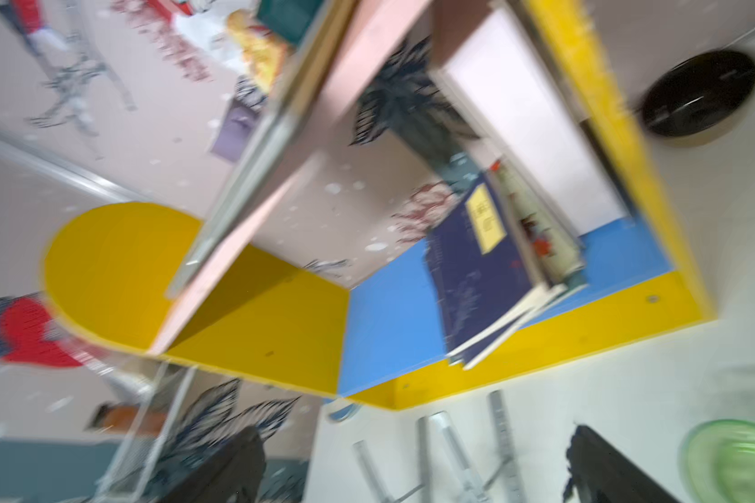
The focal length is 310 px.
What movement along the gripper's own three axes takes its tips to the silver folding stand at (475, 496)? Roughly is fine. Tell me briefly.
The move is 7 centimeters to the right, 27 centimeters down and 13 centimeters forward.
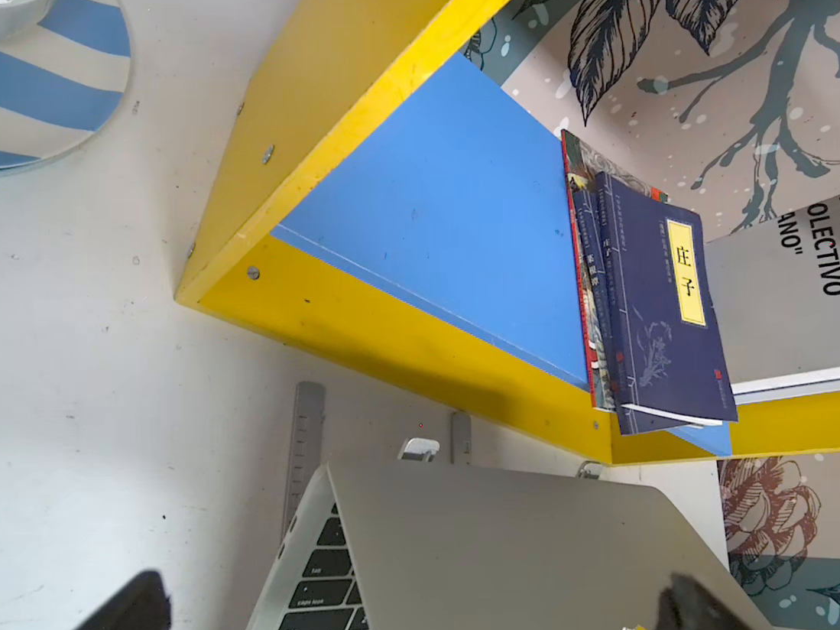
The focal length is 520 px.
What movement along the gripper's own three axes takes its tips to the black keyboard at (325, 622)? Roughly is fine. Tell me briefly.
The move is 5 centimeters to the left, 18 centimeters down and 11 centimeters forward.
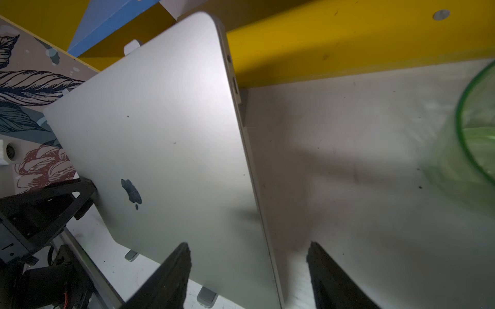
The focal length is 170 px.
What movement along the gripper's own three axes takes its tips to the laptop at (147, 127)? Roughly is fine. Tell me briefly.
The move is 7 centimeters to the left, 5 centimeters up and 6 centimeters forward.
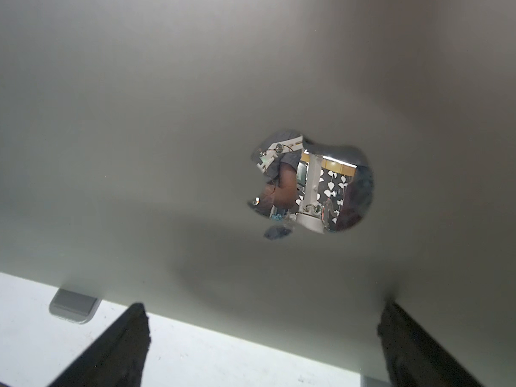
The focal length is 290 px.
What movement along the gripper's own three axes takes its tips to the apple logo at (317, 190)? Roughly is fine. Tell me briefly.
The move is 2 centimeters to the right, 4 centimeters up and 1 centimeter forward.
